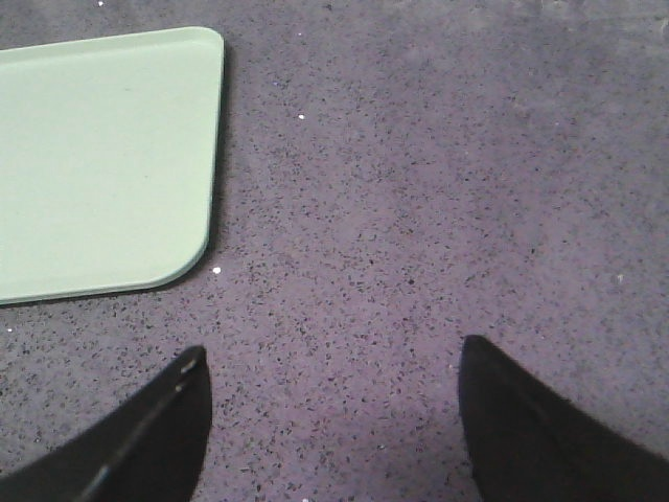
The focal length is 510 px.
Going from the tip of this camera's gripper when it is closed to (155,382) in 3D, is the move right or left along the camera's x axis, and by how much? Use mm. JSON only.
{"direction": "left", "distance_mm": 35}

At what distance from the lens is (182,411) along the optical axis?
93mm

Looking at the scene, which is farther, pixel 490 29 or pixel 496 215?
pixel 490 29

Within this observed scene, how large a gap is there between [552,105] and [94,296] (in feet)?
1.093

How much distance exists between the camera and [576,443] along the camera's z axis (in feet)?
0.237

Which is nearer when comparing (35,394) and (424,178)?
(35,394)

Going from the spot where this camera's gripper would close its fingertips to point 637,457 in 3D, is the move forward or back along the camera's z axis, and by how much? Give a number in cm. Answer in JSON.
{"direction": "back", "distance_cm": 4.8}

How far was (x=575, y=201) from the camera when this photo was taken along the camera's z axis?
31.9 centimetres

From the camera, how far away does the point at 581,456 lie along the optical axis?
0.226 ft

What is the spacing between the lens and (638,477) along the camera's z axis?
0.063 m

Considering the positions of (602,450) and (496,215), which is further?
(496,215)

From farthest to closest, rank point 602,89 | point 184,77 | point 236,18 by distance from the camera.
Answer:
point 236,18, point 184,77, point 602,89

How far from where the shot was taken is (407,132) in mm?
370

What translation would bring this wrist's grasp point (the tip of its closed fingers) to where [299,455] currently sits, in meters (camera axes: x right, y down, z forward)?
(-0.018, 0.071, 0.130)

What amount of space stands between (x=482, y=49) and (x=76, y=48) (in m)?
0.351

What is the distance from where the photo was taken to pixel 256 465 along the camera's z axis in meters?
0.246

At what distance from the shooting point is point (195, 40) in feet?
1.494

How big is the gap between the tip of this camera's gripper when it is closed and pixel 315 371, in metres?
0.159

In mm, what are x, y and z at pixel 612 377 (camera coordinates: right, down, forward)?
(137, 68, 254)

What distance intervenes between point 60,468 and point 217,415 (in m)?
0.202

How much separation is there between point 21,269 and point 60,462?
0.300 meters

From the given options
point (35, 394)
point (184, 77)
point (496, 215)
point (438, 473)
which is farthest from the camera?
point (184, 77)

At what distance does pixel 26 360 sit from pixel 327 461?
0.179 m

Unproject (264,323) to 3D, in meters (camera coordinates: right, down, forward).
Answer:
(-0.037, 0.048, 0.290)

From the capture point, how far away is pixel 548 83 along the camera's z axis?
385 millimetres

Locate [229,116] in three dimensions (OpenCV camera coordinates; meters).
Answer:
(-0.079, -0.095, 0.400)

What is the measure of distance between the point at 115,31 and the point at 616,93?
432 millimetres
